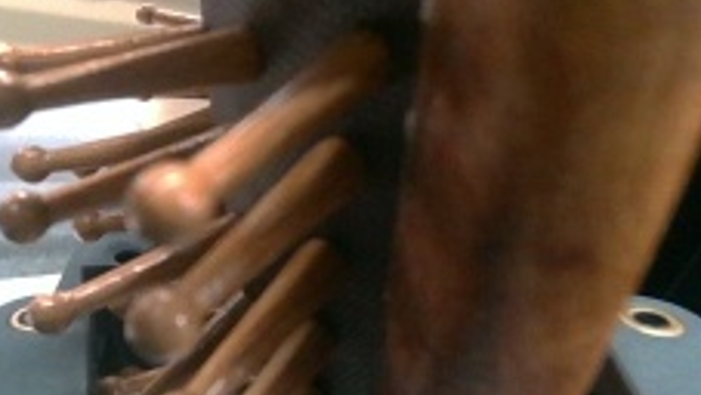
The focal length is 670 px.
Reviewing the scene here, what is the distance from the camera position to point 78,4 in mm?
1360

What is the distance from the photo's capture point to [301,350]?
74mm

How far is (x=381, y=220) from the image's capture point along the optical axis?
0.065 meters

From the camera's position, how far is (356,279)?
0.070 m

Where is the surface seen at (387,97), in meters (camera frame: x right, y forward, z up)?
(0.003, 0.059, 0.009)

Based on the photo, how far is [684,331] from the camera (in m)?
0.079

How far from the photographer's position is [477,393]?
60 mm

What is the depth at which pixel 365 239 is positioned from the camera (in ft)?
0.219

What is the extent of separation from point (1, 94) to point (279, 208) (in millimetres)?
26

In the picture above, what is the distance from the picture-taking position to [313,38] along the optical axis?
0.061 metres

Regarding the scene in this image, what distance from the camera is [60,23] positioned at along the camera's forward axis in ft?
4.441

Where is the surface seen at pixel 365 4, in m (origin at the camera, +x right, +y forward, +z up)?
(0.001, 0.057, 0.016)

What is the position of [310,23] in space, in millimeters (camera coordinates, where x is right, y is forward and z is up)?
(-4, 61, 16)
